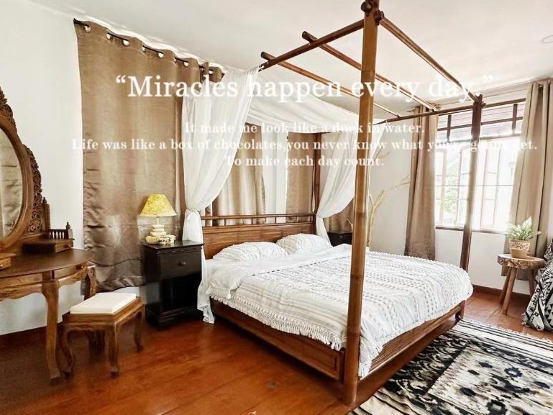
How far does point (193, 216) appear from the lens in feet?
9.98

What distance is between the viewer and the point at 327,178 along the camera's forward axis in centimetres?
409

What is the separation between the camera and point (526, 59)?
9.31 ft

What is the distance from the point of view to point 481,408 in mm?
1528

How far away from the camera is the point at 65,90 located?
275 centimetres

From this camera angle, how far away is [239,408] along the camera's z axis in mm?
1650

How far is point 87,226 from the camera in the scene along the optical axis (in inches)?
109

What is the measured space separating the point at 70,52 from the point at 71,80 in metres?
0.22

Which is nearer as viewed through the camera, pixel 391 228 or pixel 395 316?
pixel 395 316

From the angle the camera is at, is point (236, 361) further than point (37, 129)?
No

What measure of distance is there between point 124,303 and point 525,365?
2.97m

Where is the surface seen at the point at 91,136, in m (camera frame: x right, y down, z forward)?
(-1.53, -0.58, 2.77)

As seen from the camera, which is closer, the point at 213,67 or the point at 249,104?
the point at 249,104

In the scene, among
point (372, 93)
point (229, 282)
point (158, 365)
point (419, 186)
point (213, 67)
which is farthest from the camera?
point (419, 186)

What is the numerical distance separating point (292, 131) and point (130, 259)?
2.43 metres

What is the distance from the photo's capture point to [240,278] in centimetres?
253

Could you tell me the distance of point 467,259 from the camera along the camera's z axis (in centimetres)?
276

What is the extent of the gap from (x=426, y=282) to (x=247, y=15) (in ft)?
8.40

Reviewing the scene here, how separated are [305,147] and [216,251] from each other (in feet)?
6.56

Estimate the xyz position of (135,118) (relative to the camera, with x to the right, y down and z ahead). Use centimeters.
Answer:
(-125, -79, 295)

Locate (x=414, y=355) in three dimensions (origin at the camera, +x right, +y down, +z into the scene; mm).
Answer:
(1097, 1172, 2143)

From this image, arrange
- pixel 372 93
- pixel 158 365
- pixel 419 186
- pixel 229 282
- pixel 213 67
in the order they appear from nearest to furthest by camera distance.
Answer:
pixel 372 93, pixel 158 365, pixel 229 282, pixel 213 67, pixel 419 186

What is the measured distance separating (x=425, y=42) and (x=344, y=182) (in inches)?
69.0
